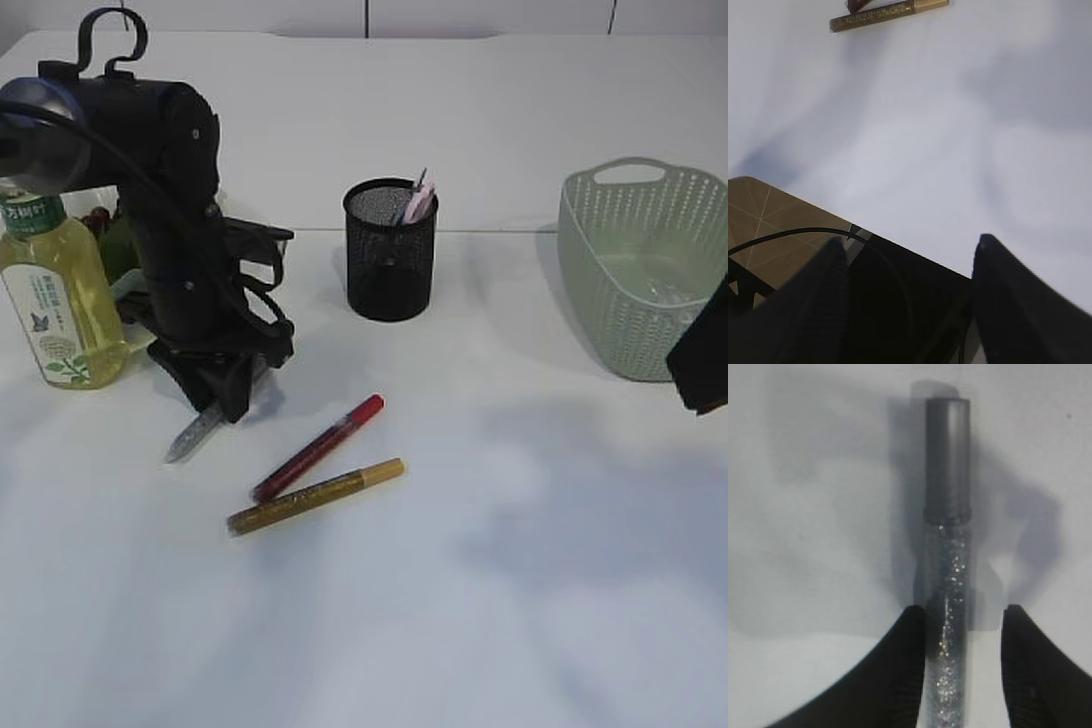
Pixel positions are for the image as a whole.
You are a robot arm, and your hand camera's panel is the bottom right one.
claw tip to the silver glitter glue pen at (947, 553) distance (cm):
3.2
